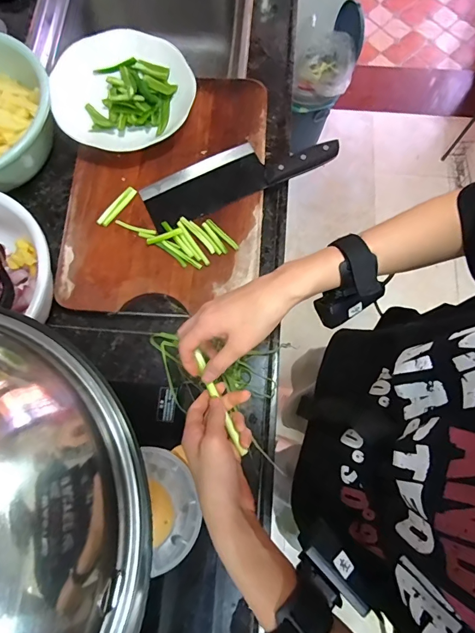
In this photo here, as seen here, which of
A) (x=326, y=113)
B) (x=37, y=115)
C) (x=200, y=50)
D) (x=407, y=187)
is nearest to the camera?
(x=37, y=115)

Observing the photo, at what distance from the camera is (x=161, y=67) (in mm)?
583

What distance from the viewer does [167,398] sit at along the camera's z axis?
493mm

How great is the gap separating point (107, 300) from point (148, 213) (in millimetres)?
140

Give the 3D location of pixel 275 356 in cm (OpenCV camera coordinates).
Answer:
(5.3, 5.5, 51.6)

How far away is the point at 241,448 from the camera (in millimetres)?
382

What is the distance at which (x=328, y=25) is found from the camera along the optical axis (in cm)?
127.4

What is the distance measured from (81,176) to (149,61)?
219 millimetres

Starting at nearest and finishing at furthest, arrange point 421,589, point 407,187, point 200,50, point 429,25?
1. point 421,589
2. point 200,50
3. point 407,187
4. point 429,25

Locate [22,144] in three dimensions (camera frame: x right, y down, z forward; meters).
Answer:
(-0.318, -0.255, 0.560)

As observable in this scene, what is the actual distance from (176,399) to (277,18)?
68.2cm

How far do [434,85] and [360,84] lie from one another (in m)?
0.349

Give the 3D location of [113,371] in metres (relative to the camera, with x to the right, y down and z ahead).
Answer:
(-0.167, 0.074, 0.507)

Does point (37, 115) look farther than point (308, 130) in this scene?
No

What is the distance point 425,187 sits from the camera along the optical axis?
1.483 m

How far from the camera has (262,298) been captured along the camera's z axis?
1.137 ft

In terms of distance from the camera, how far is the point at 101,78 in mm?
590

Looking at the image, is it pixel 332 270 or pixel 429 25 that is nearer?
pixel 332 270

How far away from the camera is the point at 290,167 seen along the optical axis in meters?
0.546

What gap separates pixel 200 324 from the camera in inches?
14.54

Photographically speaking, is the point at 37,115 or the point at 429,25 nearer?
the point at 37,115

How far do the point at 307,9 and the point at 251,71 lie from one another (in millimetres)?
885

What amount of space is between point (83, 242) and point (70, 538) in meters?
0.366
